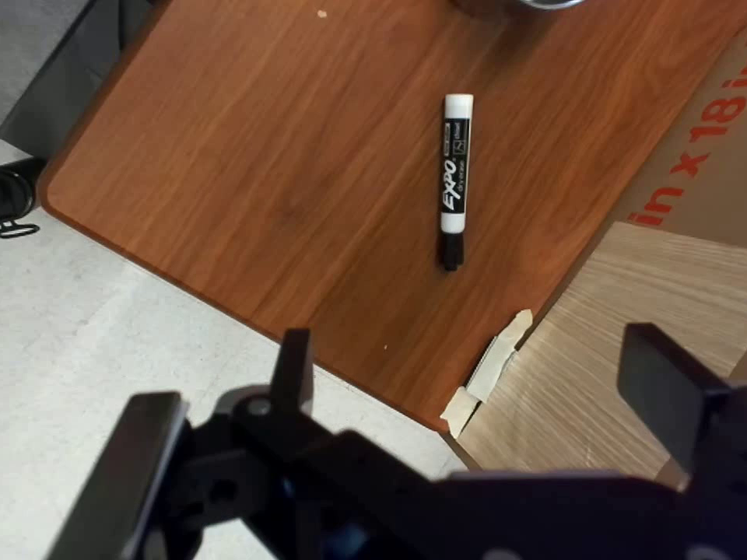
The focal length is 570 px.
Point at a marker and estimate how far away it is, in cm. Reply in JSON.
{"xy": [458, 106], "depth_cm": 37.5}
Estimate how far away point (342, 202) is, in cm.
37.8
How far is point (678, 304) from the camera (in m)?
0.37
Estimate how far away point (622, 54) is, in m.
0.41
